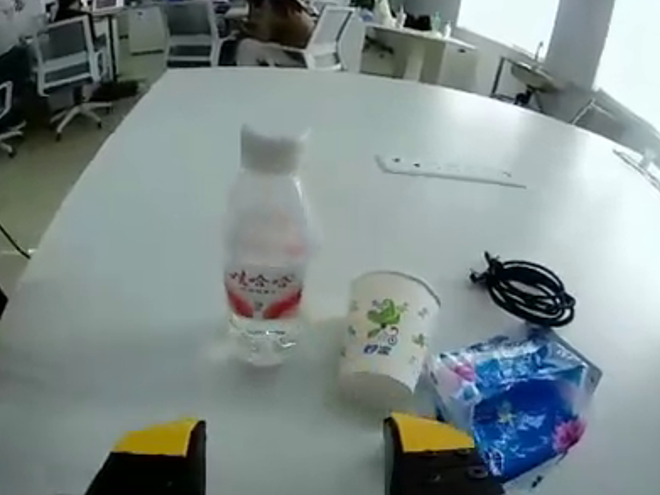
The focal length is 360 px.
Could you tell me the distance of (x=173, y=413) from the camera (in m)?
0.212

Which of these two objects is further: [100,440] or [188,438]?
[100,440]

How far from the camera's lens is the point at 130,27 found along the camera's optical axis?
12.728 ft

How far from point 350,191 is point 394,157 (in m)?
0.143

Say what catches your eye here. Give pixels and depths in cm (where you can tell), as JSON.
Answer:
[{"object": "clear water bottle", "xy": [265, 267]}, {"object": "white power strip", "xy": [449, 169], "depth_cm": 55.8}, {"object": "paper cup", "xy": [387, 331], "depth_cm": 22.8}, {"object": "coiled black cable", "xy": [529, 288]}, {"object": "blue tissue pack", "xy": [515, 394], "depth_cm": 22.1}, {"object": "white table", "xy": [166, 168], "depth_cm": 44.8}]

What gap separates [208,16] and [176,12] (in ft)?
0.884

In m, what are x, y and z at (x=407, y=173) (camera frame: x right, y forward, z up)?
(0.117, 0.520, 0.111)

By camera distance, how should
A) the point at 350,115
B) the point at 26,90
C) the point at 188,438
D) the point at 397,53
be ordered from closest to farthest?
the point at 188,438 → the point at 350,115 → the point at 26,90 → the point at 397,53

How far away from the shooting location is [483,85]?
10.976ft

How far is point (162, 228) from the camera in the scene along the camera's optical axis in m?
0.353

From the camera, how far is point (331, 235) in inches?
15.10

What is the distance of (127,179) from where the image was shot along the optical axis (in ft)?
1.374

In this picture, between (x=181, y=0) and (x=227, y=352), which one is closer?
(x=227, y=352)

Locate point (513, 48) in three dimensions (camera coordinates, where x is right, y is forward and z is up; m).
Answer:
(1.968, 2.950, 2.087)

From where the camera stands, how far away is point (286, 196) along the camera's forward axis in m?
0.174

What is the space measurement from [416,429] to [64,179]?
233.0 centimetres

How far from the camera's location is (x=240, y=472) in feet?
0.626

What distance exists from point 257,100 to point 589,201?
2.420ft
